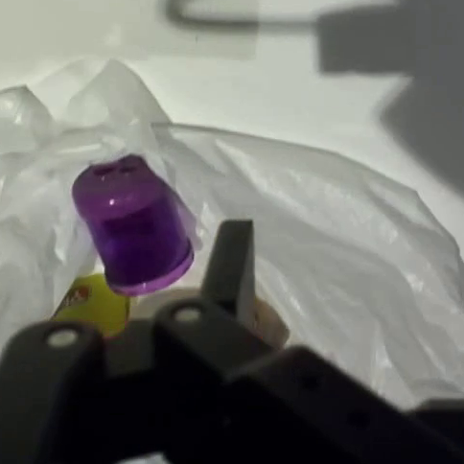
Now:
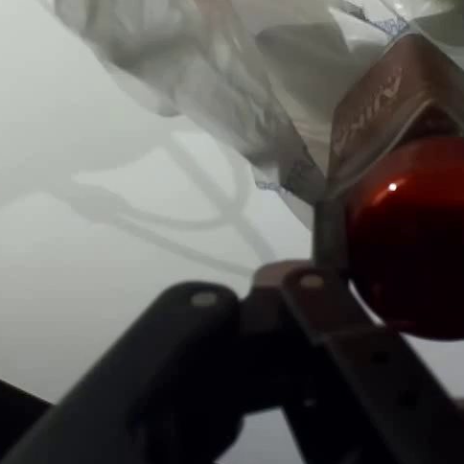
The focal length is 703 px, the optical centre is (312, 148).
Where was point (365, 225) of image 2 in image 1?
moved
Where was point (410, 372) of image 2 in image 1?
on the gripper
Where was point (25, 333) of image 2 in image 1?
out of view
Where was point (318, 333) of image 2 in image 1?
on the gripper
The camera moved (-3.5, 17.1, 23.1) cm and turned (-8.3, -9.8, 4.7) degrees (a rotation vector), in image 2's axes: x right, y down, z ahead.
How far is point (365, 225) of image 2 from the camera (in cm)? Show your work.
Same point in image 1: it moved, so can't triangulate
Estimated depth ≈ 14.3 cm
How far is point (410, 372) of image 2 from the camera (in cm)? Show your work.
Same point in image 1: it moves with the camera, so can't triangulate
Estimated depth ≈ 9.3 cm
